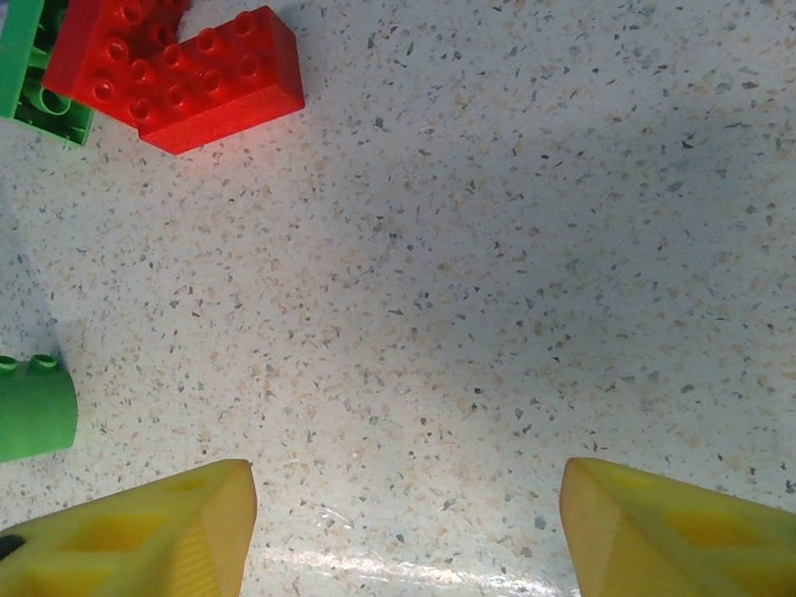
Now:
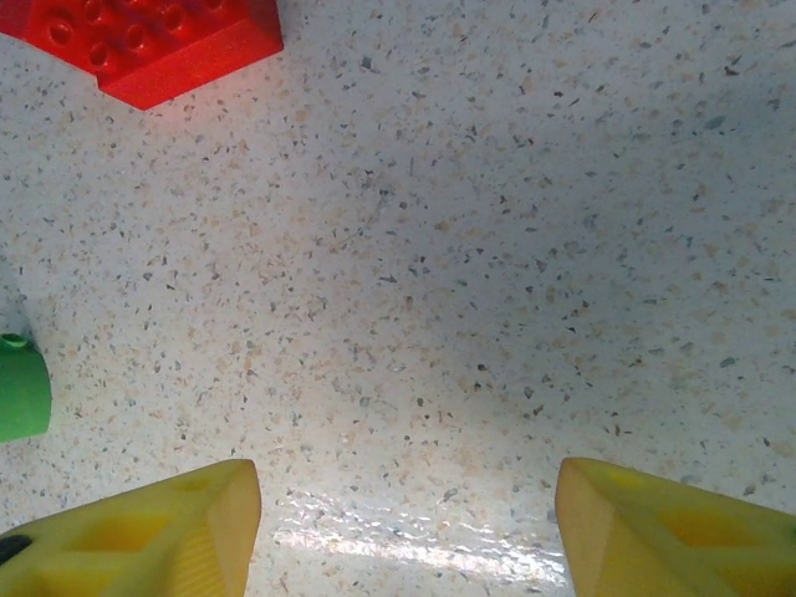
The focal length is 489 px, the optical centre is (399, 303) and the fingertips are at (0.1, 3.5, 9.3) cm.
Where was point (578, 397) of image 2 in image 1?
[562, 417]
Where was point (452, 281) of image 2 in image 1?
[452, 315]
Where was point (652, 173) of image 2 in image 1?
[623, 227]
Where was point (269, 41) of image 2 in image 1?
[292, 100]
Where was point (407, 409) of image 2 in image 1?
[411, 427]
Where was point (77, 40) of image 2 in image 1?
[117, 96]
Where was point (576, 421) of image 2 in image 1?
[560, 438]
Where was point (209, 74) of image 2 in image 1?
[237, 126]
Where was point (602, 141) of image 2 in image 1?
[582, 198]
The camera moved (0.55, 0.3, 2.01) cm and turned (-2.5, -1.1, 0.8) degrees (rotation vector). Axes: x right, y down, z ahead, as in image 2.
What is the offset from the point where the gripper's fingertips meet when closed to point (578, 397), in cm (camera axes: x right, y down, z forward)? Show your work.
Same point in image 1: (562, 417)
Lens distortion: small
With the camera's turn undone = (562, 417) rotated by (2.5, 1.1, -0.8) degrees = (572, 393)
Parallax in x = 572 - 578 = -6 px, too small to triangulate
Depth ≈ 12.9 cm
Right of the camera = (x - centre x) · depth / focal length = (578 - 399) · 12.9 / 489 = 4.7 cm
Down from the camera = (y - centre y) · depth / focal length = (397 - 303) · 12.9 / 489 = 2.5 cm
From the fingertips = (right, down, depth) - fingertips = (4.7, 2.5, 12.9) - (0.1, 3.5, 9.3) = (4.6, -1.0, 3.6) cm
Is that point where the fingertips would close? no
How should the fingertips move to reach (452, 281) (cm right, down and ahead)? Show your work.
Same point in image 1: (452, 315)
Lens distortion: small
With the camera's turn undone = (452, 315) rotated by (2.5, 1.1, -0.8) degrees = (462, 293)
Parallax in y = 293 - 281 = 12 px
Pixels from centre = 293 - 303 = -10 px
Depth = (focal length · move down - pixels from centre · move ahead) / parallax = (489 · 0.3 - (-10) · 2.01) / 12 = (146.7 - (-20.1)) / 12 = 166.8 / 12 = 13.9 cm
Right of the camera = (x - centre x) · depth / focal length = (452 - 399) · 13.9 / 489 = 1.5 cm
Down from the camera = (y - centre y) · depth / focal length = (281 - 303) · 13.9 / 489 = -0.6 cm
From the fingertips = (right, down, depth) - fingertips = (1.5, -0.6, 13.9) - (0.1, 3.5, 9.3) = (1.4, -4.1, 4.6) cm
Is that point where the fingertips would close? no
